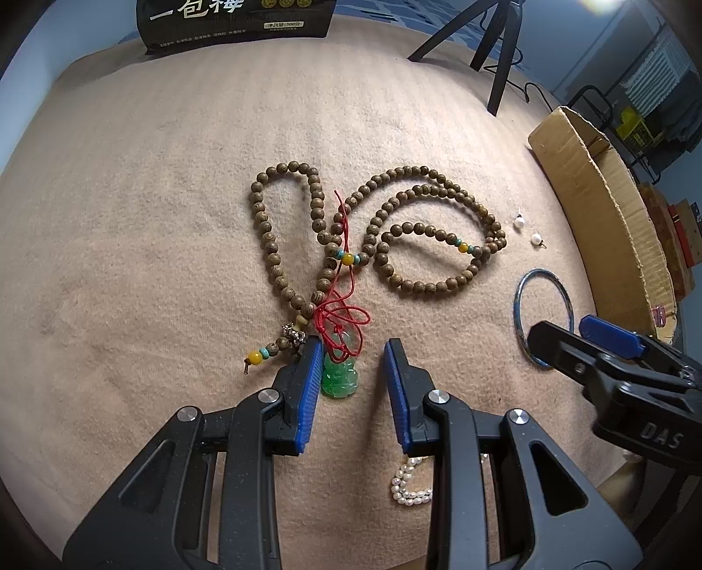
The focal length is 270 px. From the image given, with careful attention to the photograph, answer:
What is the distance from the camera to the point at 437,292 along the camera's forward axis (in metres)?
0.141

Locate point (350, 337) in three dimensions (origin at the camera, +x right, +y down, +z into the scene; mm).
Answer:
(-1, 29, 124)

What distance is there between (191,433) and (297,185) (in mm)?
132

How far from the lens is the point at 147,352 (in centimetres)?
10.1

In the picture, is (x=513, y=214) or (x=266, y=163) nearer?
(x=266, y=163)

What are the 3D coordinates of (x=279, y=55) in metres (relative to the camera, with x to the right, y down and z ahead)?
(-0.073, -0.224, 0.199)

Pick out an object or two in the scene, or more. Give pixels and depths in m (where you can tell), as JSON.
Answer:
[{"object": "green pendant", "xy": [339, 378], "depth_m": 0.114}, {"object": "red cord", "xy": [339, 307]}, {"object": "pearl strand", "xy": [401, 491]}, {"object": "wooden bead strand", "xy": [395, 228]}]

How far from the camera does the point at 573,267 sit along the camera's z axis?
179 mm

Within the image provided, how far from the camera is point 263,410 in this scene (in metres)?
0.068

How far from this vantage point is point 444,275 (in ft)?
0.479

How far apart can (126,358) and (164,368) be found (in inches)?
0.99

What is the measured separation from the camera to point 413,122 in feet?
0.624

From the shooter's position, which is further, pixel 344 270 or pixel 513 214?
pixel 513 214

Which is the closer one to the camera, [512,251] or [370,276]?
[370,276]

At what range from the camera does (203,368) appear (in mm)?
106

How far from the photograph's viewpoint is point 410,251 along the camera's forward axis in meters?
0.147

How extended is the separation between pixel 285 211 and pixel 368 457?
0.133m

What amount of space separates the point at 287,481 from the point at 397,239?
0.452 ft
